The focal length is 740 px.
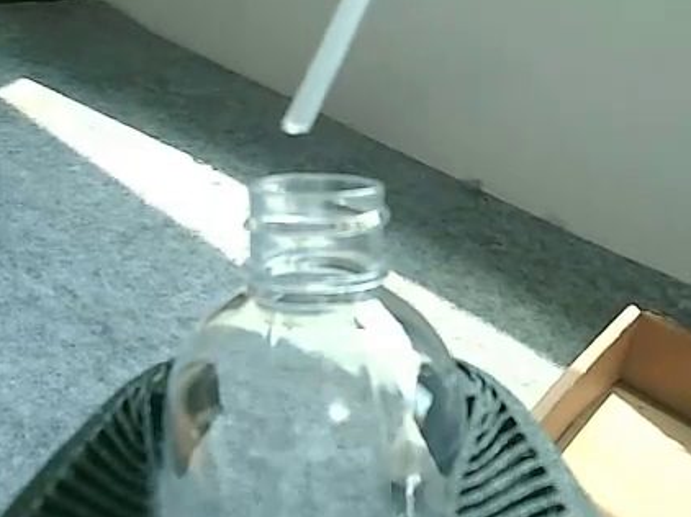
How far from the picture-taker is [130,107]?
53.4 cm

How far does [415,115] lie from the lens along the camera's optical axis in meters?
0.54

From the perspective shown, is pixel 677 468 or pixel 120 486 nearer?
pixel 120 486

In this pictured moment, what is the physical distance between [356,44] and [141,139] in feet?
0.58

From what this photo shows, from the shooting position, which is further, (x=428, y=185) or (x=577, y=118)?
(x=428, y=185)

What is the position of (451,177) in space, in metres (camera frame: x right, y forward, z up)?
(0.077, 0.534, 0.059)

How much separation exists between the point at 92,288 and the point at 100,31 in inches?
15.39

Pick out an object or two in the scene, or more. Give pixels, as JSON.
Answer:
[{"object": "clear bottle", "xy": [307, 380]}]

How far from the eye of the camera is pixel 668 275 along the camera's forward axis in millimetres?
466

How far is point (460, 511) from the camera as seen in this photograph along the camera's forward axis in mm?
94

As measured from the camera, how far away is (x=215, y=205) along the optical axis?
1.435 ft

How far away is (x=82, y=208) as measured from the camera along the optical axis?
0.41m

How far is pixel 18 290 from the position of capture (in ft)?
1.12

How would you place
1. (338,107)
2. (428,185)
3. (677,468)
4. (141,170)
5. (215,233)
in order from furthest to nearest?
(338,107) > (428,185) > (141,170) > (215,233) > (677,468)

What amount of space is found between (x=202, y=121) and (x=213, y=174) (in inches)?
3.24

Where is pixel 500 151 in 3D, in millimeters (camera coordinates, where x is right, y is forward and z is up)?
(107, 508, 74)

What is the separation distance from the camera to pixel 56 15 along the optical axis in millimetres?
674

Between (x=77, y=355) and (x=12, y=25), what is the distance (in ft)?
1.44
